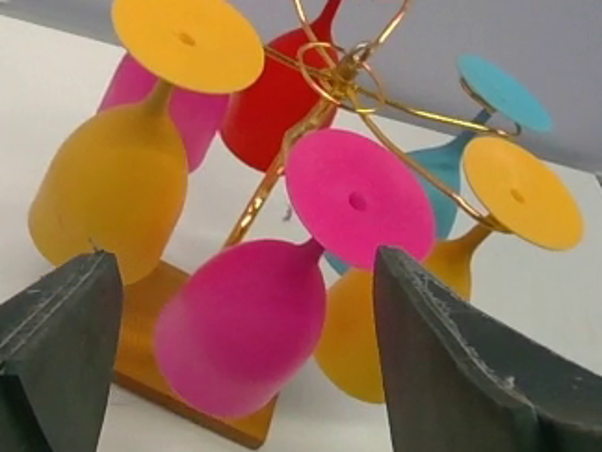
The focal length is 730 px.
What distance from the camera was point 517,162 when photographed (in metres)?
0.402

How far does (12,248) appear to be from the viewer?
0.623m

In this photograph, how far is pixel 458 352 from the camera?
90 mm

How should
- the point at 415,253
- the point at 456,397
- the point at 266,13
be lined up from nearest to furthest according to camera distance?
the point at 456,397 < the point at 415,253 < the point at 266,13

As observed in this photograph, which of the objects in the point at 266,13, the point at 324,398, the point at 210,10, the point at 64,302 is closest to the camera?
the point at 64,302

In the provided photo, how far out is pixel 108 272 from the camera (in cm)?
13.2

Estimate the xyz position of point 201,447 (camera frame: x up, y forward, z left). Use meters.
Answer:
(-0.176, 0.593, 0.080)

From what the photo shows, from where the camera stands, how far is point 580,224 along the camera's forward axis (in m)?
0.391

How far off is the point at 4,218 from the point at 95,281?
22.18 inches

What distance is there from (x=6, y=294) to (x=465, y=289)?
1.231 ft

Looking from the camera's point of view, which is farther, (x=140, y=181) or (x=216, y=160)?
(x=216, y=160)

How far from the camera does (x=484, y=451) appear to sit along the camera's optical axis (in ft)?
0.240

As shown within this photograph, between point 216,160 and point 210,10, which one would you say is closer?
point 210,10

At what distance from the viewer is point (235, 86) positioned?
0.335 m

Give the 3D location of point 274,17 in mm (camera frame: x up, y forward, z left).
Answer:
(261, 896, 34)

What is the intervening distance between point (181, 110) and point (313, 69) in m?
0.087

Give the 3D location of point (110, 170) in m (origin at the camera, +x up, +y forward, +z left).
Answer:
(0.029, 0.375, 0.100)

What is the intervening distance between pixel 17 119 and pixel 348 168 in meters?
0.496

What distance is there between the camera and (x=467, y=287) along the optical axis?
0.435m

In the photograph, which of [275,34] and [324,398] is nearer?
[324,398]

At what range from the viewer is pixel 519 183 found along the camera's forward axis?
39.2 centimetres

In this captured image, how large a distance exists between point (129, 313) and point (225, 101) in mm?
228

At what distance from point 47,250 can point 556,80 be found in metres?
0.835
